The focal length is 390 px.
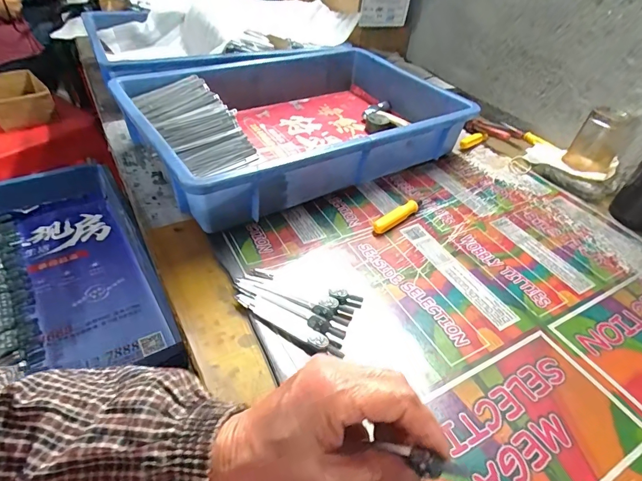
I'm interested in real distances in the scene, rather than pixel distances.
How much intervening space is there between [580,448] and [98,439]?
32.5 cm

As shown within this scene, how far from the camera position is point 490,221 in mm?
484

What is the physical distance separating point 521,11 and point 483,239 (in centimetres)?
40.2

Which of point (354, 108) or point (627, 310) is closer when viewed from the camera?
point (627, 310)

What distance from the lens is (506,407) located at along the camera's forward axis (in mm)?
306

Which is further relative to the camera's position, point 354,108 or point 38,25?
point 38,25

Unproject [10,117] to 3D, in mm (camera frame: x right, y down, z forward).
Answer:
(-701, -278, 874)

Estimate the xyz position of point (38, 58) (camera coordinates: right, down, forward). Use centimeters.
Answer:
(-87.6, -56.6, 120.0)

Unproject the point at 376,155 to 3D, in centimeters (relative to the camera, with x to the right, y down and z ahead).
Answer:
(6.8, -10.4, 47.5)

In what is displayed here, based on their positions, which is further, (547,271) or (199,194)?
(547,271)

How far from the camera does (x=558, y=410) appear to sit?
0.308 metres

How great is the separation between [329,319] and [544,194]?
387mm

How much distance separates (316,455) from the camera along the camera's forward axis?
18.7cm

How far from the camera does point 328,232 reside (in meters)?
0.444

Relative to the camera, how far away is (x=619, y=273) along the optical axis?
43.2 centimetres

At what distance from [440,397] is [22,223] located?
27.51 inches

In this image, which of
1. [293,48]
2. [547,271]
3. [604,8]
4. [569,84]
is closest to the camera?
[547,271]

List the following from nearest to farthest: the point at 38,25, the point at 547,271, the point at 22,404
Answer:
the point at 22,404 → the point at 547,271 → the point at 38,25

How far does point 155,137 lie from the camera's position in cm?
41.1

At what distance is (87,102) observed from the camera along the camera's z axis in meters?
1.345

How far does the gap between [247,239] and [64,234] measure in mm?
392

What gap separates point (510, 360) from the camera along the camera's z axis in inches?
13.33

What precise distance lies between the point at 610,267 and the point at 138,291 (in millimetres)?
602
